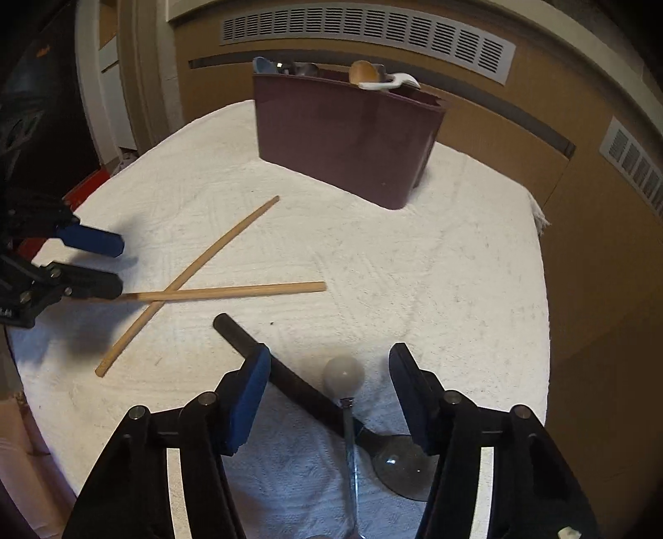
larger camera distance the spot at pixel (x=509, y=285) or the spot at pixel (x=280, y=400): the spot at pixel (x=509, y=285)
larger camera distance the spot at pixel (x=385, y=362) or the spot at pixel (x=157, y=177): the spot at pixel (x=157, y=177)
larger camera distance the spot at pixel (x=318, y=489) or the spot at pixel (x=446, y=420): the spot at pixel (x=318, y=489)
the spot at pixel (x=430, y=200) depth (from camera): 24.3 centimeters
